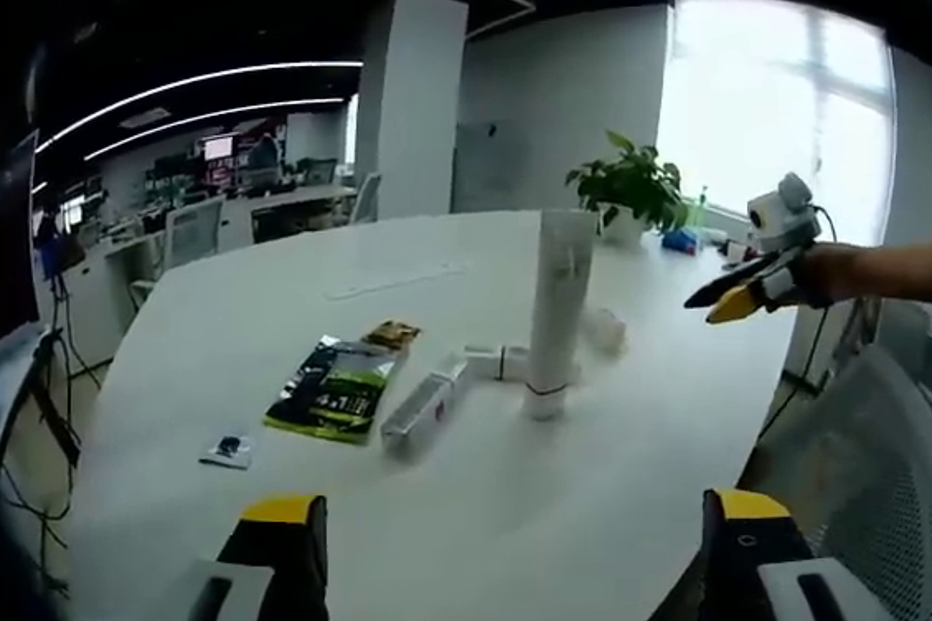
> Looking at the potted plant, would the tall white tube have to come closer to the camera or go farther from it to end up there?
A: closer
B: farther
B
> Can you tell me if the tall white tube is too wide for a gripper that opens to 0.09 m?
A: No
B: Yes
A
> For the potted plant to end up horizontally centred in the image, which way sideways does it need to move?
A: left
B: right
A
